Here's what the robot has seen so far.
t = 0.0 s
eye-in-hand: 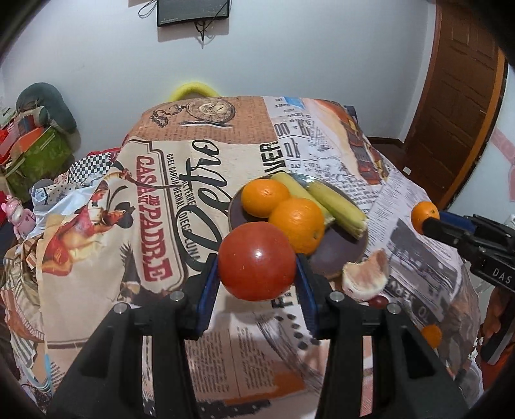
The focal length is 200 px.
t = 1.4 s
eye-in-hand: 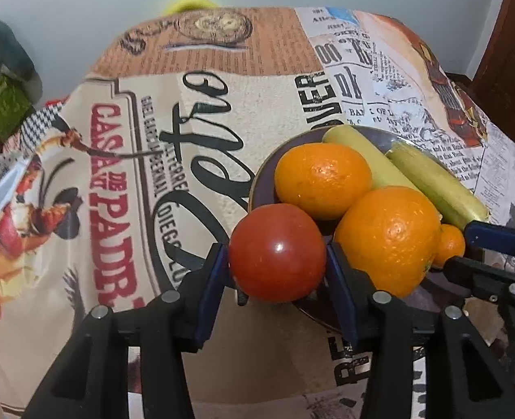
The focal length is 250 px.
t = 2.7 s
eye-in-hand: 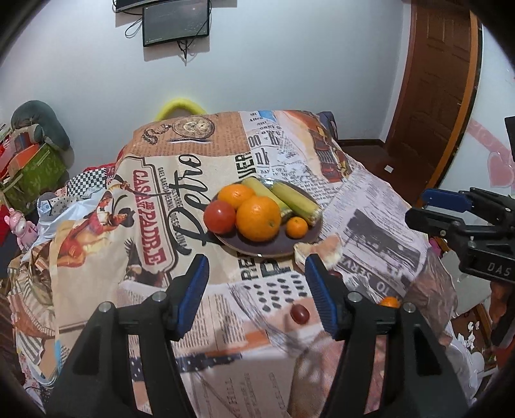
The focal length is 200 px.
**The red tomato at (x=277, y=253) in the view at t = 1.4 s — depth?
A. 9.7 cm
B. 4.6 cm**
A. 9.7 cm

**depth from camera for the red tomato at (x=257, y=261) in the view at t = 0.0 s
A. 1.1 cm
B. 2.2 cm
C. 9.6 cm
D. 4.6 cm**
C. 9.6 cm

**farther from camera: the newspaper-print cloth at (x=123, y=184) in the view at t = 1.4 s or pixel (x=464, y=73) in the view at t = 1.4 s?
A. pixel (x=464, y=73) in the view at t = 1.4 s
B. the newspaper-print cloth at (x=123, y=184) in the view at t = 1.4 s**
A. pixel (x=464, y=73) in the view at t = 1.4 s

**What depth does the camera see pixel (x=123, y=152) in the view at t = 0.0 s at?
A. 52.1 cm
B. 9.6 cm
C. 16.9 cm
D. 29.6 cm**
D. 29.6 cm

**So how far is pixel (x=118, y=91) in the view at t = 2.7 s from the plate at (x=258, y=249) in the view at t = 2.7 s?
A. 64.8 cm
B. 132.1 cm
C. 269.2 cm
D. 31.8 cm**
B. 132.1 cm

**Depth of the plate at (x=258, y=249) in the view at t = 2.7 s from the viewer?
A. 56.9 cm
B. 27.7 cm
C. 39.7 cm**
B. 27.7 cm

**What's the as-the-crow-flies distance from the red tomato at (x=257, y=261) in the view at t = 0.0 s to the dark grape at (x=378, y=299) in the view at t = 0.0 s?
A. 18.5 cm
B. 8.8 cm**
A. 18.5 cm

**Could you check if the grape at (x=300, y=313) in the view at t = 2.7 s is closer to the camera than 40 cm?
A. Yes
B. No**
A. Yes

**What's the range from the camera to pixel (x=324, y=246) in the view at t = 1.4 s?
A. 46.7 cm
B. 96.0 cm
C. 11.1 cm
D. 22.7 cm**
C. 11.1 cm

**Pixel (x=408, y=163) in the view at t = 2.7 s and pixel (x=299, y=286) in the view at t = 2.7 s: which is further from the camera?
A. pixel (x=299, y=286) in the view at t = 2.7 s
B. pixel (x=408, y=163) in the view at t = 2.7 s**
B. pixel (x=408, y=163) in the view at t = 2.7 s

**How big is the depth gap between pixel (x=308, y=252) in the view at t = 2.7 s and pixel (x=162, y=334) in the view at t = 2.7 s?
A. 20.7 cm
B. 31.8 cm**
A. 20.7 cm

